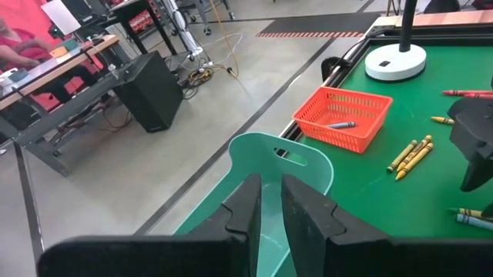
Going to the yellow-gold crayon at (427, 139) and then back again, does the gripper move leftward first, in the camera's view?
no
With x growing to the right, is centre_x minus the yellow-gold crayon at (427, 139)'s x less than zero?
yes
